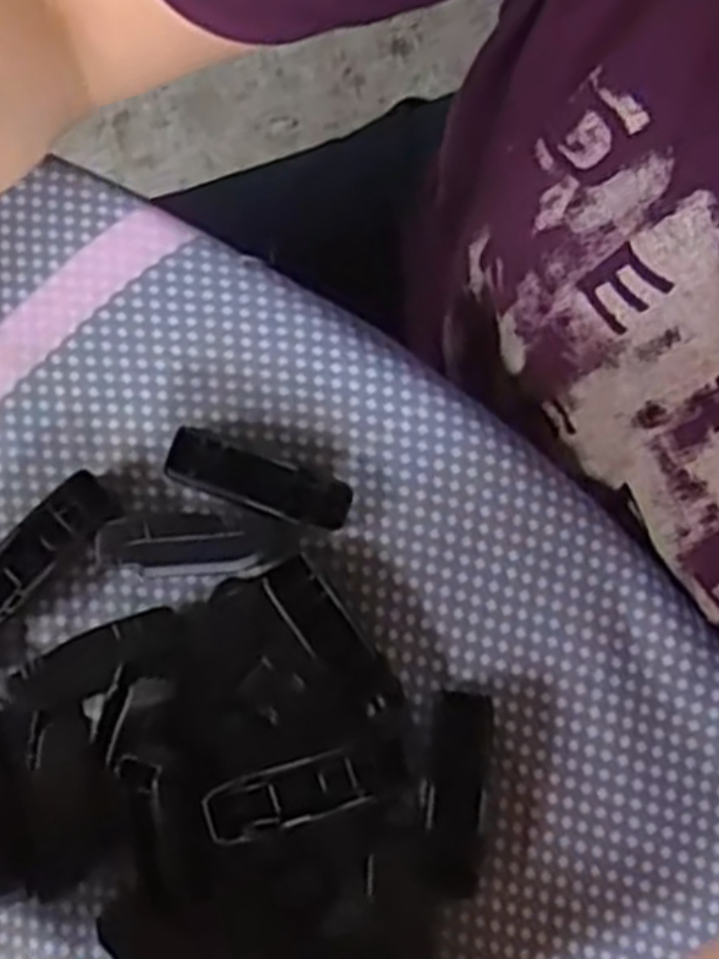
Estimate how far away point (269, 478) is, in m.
0.322
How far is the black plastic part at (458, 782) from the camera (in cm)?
31.9
